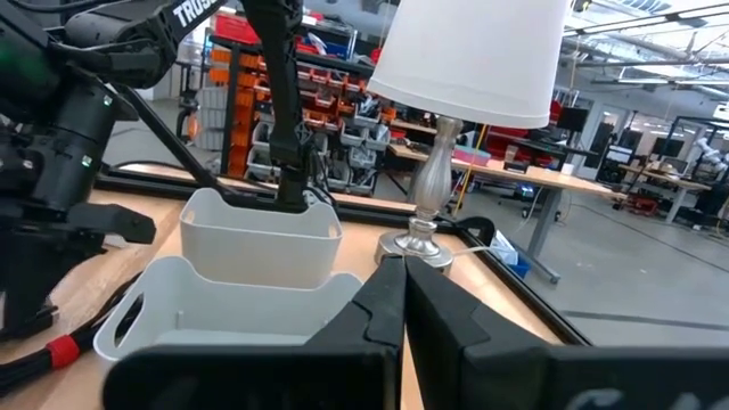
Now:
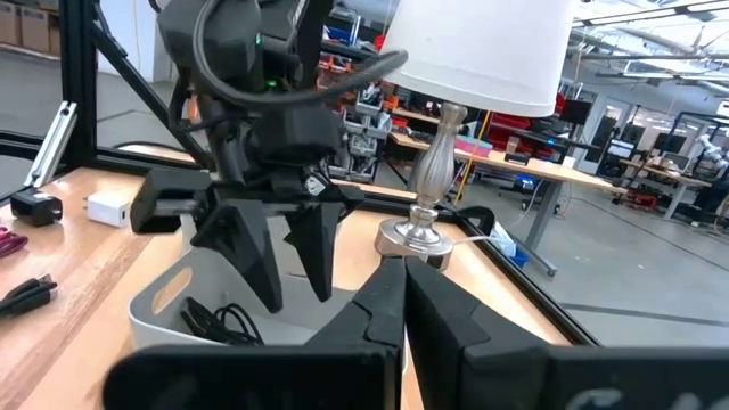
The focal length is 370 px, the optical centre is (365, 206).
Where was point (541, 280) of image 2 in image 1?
[543, 289]
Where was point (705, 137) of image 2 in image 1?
[703, 140]
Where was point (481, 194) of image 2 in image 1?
[481, 202]
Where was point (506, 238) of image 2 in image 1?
[507, 247]
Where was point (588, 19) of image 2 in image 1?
[581, 28]
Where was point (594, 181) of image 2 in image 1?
[593, 187]
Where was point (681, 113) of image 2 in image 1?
[678, 117]
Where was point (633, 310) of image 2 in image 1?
[638, 316]
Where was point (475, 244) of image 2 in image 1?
[475, 255]
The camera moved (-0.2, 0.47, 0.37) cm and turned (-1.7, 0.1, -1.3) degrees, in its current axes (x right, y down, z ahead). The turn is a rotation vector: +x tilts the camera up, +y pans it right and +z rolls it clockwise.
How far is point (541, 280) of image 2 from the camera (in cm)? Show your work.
Match in image 1: (543, 289)
Lens distortion: small
With the camera's turn undone = (543, 289) rotated by (1.7, -0.1, 1.3) degrees = (539, 281)
Shift in x = 539 − 541 = -2 px, too small to triangulate
Depth by eye ≈ 259.9 cm
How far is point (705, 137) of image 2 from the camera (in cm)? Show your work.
Match in image 1: (703, 140)
Lens distortion: small
With the camera's turn undone = (703, 140) rotated by (1.7, -0.1, 1.3) degrees = (705, 136)
Shift in y = 136 − 137 = -1 px, too small to triangulate
Depth by eye ≈ 466.9 cm
